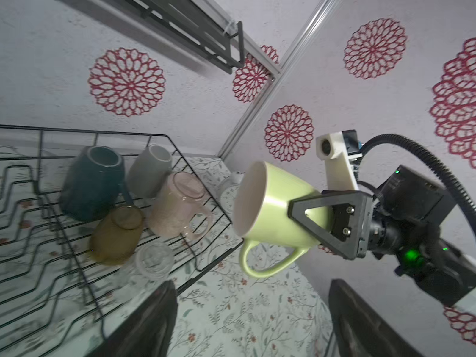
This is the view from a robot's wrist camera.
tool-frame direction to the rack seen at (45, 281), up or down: down
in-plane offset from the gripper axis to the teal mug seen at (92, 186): 260 mm to the left and 67 mm down
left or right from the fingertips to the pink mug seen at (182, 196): left
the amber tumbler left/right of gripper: left
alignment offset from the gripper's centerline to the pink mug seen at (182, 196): 141 mm to the left and 109 mm down
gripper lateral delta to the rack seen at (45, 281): 305 mm to the left
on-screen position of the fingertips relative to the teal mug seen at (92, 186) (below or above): below
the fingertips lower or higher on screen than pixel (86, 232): lower
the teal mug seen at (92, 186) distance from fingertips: 342 mm
